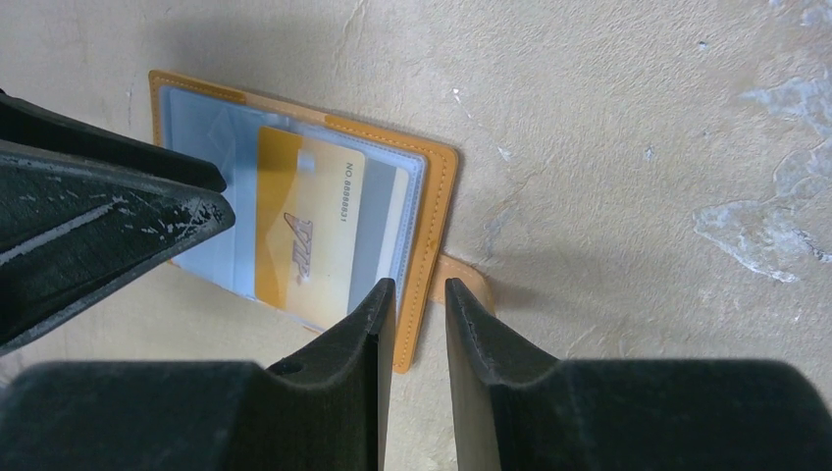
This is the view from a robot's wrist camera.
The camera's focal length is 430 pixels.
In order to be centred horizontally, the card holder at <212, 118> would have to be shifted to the right.
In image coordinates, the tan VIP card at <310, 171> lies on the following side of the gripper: left.
